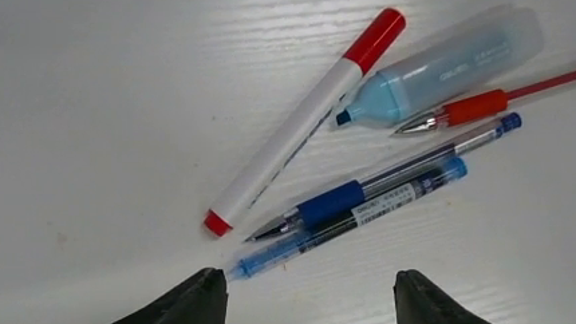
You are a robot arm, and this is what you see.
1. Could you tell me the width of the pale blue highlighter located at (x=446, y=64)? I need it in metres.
0.023
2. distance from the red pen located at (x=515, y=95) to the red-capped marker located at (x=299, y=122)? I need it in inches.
4.1
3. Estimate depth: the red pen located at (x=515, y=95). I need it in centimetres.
24.4
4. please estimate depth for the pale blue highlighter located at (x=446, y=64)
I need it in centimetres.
22.7
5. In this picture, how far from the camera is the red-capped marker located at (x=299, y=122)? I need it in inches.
8.8
